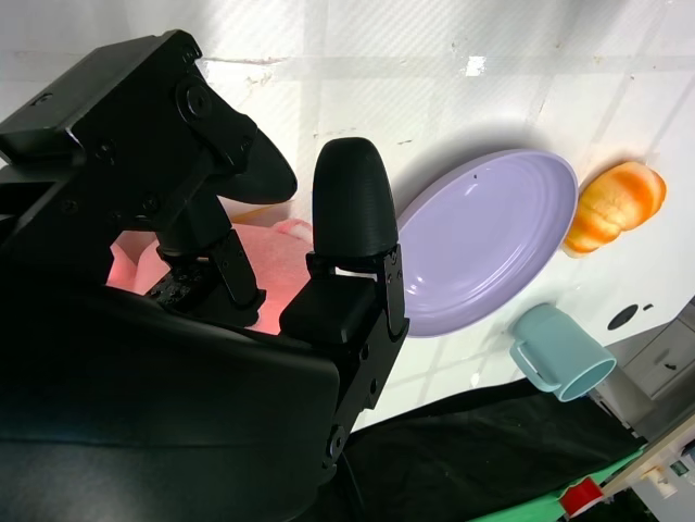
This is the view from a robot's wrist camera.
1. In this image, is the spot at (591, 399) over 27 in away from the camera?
Yep
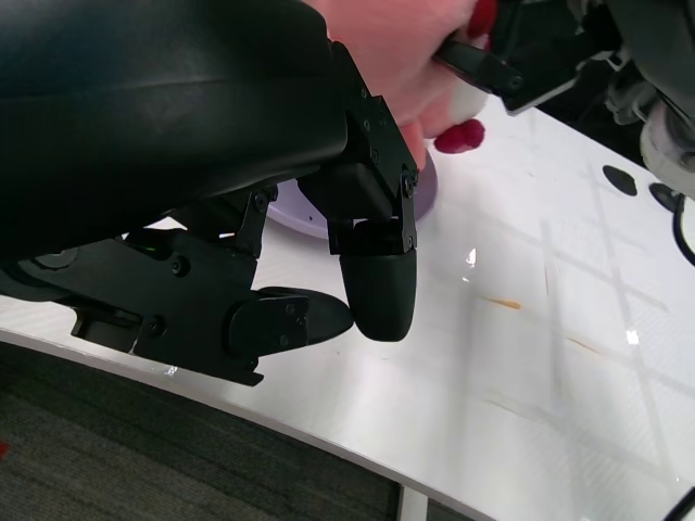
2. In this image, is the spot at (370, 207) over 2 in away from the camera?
Yep
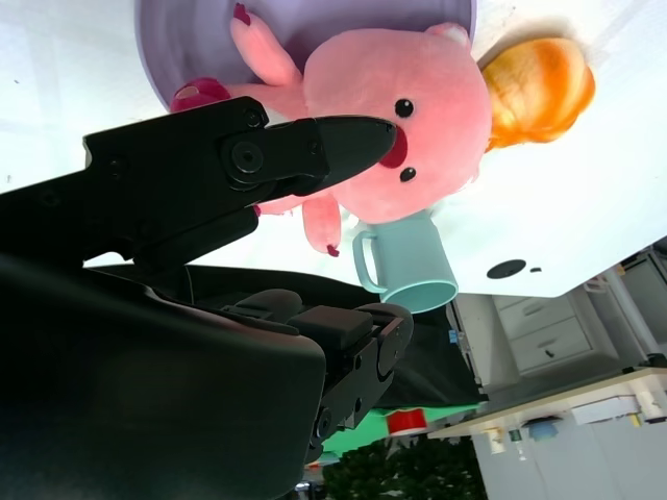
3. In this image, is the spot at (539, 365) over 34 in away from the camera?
Yep
